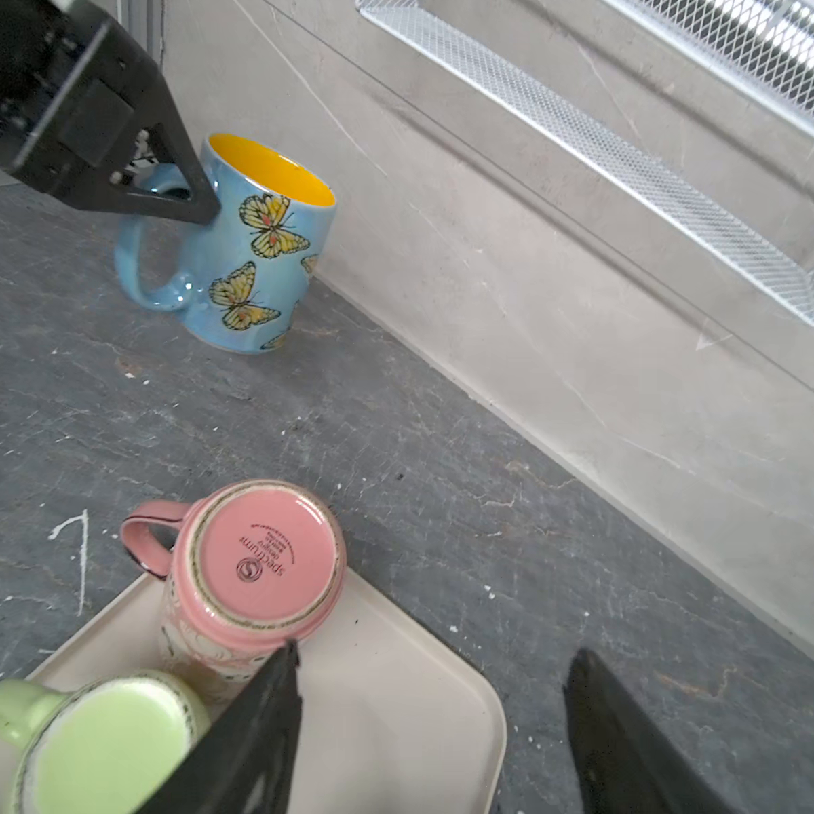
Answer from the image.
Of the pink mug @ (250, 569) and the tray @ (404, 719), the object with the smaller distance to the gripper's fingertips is the pink mug.
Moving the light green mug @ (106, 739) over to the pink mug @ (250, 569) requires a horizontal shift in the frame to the right.
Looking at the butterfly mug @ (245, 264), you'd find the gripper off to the right in this shot.
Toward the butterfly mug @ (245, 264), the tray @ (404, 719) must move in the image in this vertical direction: up.
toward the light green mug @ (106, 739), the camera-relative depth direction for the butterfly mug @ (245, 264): closer
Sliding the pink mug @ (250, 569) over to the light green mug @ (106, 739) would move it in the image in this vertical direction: down.
